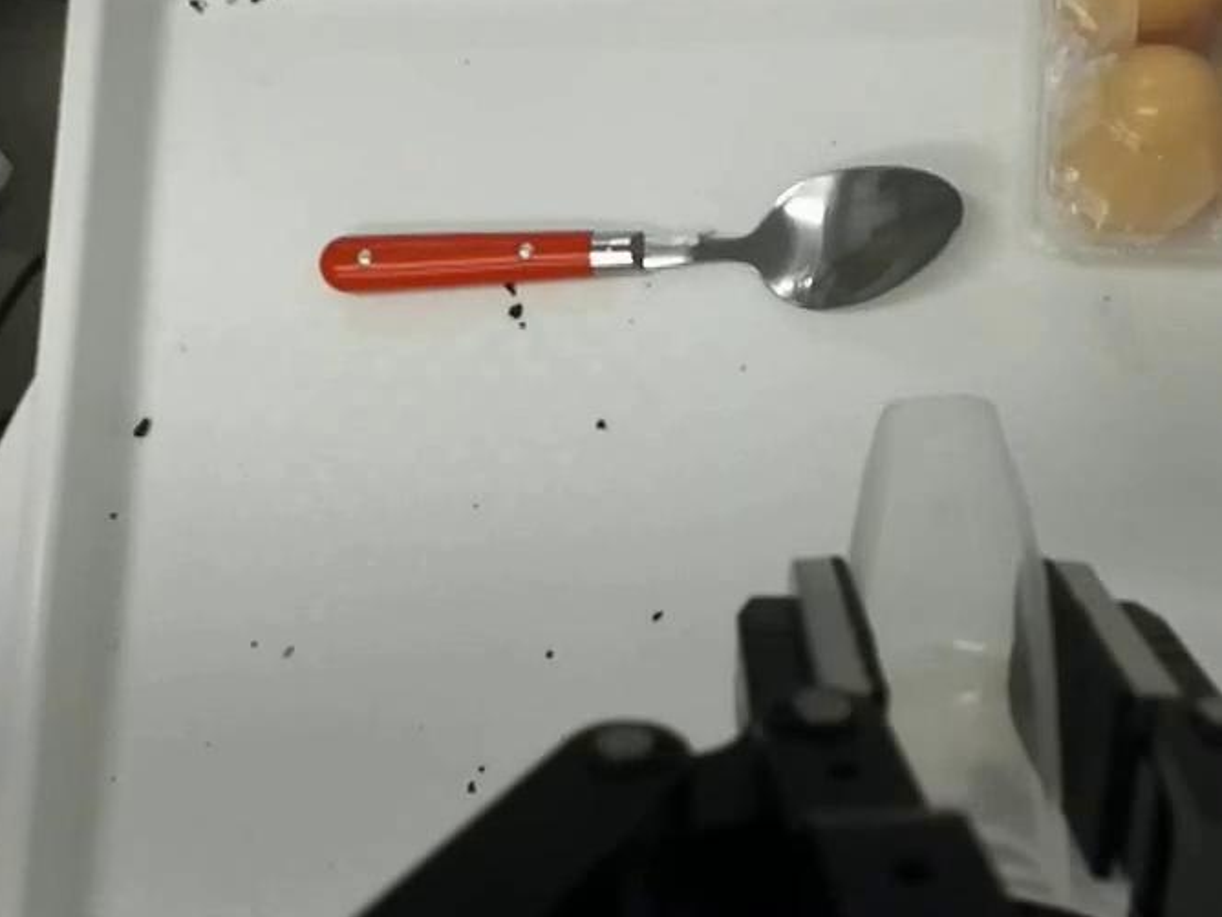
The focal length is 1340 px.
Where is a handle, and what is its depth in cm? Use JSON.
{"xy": [401, 262], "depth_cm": 40.4}
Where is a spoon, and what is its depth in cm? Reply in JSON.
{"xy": [857, 229], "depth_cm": 37.6}
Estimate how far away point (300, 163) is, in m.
0.42
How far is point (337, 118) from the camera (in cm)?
42.3
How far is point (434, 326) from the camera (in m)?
0.41
